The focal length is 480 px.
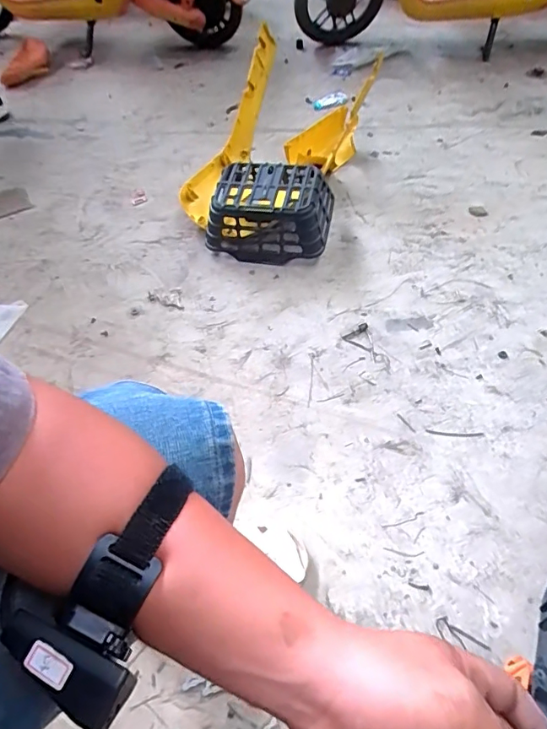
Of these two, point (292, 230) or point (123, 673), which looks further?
point (292, 230)

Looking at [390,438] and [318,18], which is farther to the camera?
[318,18]

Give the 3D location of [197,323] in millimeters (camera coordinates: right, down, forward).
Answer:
(-176, -95, 1115)

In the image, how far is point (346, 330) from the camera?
3.549 feet

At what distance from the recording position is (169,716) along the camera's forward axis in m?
0.657

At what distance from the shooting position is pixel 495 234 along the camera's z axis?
1274mm

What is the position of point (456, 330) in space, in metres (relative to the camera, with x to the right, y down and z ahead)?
(0.410, -0.077, 1.072)

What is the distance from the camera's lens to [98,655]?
0.789 feet

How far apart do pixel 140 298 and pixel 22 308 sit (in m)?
0.277

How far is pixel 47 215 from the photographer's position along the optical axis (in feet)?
4.280

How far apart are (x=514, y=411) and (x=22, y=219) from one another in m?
1.325

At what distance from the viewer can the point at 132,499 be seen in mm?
257

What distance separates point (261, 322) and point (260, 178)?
0.388 metres

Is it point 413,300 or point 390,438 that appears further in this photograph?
point 413,300

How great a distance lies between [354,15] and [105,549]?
8.568 ft

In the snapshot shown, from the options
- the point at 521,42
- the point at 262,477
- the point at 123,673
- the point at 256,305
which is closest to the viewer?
the point at 123,673

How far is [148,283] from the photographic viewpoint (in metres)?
1.191

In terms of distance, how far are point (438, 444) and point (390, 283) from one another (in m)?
0.446

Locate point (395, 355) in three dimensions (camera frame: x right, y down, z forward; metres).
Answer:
(0.265, -0.019, 1.037)

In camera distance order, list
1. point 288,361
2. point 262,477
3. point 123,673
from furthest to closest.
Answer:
point 288,361 → point 262,477 → point 123,673

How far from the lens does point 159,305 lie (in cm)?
113.9

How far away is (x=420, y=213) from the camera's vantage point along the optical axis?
135.4 cm

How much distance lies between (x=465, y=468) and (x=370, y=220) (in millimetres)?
773
